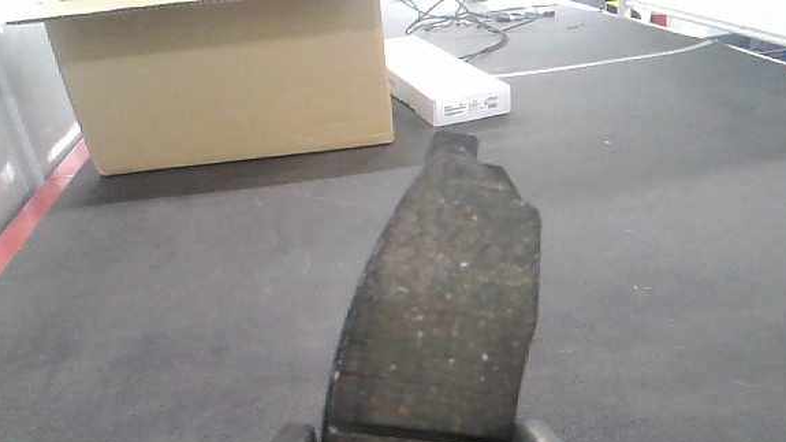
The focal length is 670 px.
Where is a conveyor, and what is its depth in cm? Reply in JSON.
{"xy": [707, 273], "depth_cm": 62.5}
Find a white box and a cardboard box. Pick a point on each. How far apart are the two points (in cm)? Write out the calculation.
White box: pixel (447, 84), depth ≈ 112.9 cm
Cardboard box: pixel (228, 74), depth ≈ 94.4 cm
Offset across the image ≈ 31.7 cm
Depth offset = 112.9 - 94.4 = 18.5 cm
Distance = √(offset across the image² + depth offset²) = √(31.7² + 18.5²) = 36.7 cm
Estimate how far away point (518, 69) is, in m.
1.38
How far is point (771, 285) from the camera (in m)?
0.60
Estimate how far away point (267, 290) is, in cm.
66.6
